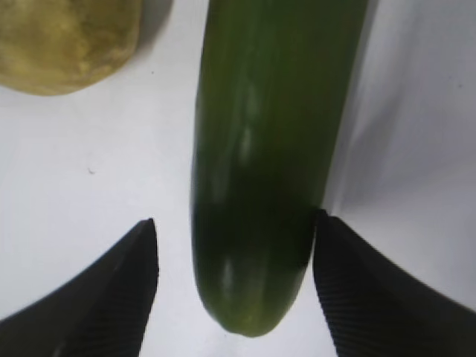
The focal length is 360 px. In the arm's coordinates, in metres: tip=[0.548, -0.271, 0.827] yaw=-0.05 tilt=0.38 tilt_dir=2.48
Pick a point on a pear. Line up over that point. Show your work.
Pear: at (68, 36)
Where the gripper would land: (236, 241)
Gap right in the image ≈ -0.052 m
Gap up in the image ≈ 0.065 m
Image right, in the arm's axes = (cos(yaw), sin(yaw)) = (cos(-0.05), sin(-0.05)) = (0.999, -0.050)
Image up, in the arm's axes = (-sin(yaw), cos(yaw)) = (0.050, 0.999)
Move = gap right * image right + gap up * image up = -0.052 * (0.999, -0.050) + 0.065 * (0.050, 0.999) = (-0.049, 0.068) m
Goal = tip + move = (0.548, -0.271) + (-0.049, 0.068) = (0.499, -0.203) m
Distance to move = sqrt((-0.049)^2 + 0.068^2) = 0.084 m
Lined up to begin with (within 0.02 m)? 0.084 >= 0.02, so no
